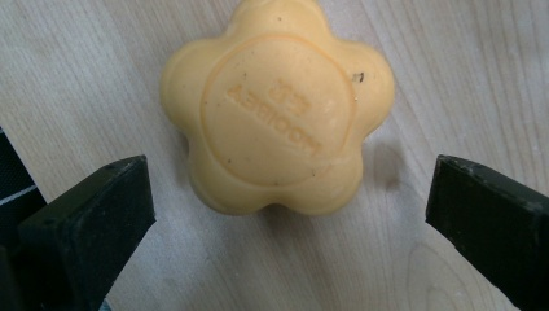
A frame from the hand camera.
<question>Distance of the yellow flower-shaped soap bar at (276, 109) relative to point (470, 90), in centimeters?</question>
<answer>Around 8.1 centimeters, point to point.</answer>
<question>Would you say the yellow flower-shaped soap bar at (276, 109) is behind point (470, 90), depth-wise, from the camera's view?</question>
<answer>No</answer>
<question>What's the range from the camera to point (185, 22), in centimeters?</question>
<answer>It's about 10.0 centimeters away.</answer>
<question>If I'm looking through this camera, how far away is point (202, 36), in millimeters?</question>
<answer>Approximately 100 millimeters.</answer>
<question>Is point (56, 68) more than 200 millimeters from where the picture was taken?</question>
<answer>No</answer>
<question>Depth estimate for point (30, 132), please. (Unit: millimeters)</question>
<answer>Approximately 106 millimeters.</answer>
